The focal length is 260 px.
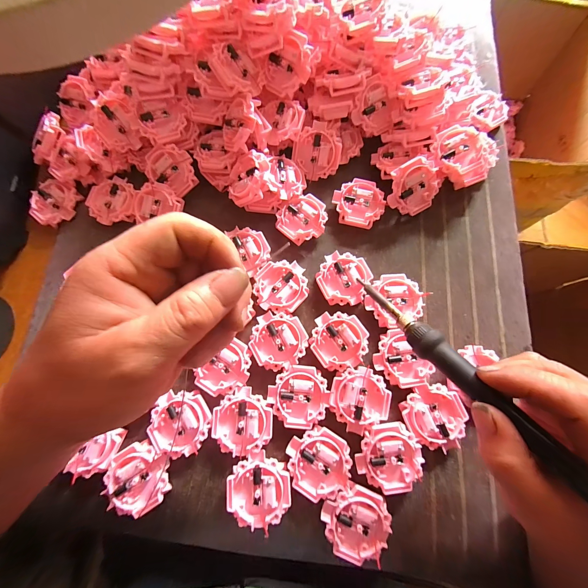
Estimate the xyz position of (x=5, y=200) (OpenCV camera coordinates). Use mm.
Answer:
(-302, -98, 276)

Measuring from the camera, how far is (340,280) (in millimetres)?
264

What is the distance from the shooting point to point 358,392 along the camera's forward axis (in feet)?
0.782

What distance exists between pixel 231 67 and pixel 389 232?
0.746 feet

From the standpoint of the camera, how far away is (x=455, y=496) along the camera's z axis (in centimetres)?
22.7

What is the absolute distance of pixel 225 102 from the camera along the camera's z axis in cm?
27.6

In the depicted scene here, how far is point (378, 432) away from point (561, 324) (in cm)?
70.4

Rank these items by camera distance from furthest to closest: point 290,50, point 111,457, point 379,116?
point 379,116 > point 290,50 > point 111,457

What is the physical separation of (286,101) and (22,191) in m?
0.309

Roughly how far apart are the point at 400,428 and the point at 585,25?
1.003m

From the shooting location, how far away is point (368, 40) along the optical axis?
0.853 ft

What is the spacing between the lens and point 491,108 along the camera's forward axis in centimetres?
31.2

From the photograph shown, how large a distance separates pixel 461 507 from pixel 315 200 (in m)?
0.311

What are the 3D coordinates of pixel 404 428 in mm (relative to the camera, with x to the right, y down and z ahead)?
(97, 117, 231)

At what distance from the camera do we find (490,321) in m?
0.265

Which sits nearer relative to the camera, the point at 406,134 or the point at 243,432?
the point at 243,432

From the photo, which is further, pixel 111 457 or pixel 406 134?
pixel 406 134

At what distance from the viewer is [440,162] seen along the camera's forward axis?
10.71 inches

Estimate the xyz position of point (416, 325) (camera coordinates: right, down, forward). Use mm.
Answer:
(89, 23, 191)

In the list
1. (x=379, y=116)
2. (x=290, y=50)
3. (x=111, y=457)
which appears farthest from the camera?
(x=379, y=116)

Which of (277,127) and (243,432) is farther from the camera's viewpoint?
(277,127)

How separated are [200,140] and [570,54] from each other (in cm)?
94.3

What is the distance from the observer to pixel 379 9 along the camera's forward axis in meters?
0.243
